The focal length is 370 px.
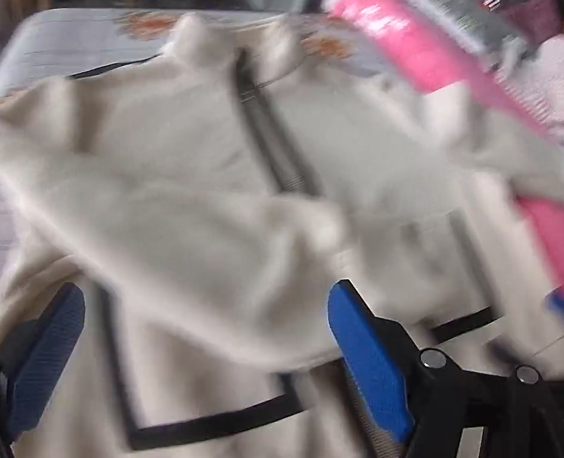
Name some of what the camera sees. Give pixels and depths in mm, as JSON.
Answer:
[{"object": "bed", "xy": [38, 39], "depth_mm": 345}]

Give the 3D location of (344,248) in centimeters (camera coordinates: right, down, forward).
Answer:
(4.3, 1.3, 24.9)

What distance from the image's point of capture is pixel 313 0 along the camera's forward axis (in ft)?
6.164

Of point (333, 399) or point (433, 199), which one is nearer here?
point (333, 399)

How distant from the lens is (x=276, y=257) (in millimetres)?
228

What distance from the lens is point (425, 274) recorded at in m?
0.261

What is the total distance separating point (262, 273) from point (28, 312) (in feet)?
0.474

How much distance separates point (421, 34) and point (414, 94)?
206mm

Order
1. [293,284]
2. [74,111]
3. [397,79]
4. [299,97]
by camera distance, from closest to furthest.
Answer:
[293,284], [74,111], [299,97], [397,79]

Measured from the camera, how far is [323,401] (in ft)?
0.636

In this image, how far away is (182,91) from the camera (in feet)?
1.051

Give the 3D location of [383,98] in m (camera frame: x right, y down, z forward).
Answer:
(0.133, -0.158, 0.431)

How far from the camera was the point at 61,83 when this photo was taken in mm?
287

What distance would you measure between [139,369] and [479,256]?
283 millimetres

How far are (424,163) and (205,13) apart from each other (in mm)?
385

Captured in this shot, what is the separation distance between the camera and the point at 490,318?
10.15 inches

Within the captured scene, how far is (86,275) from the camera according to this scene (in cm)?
19.5

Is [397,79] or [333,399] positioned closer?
[333,399]
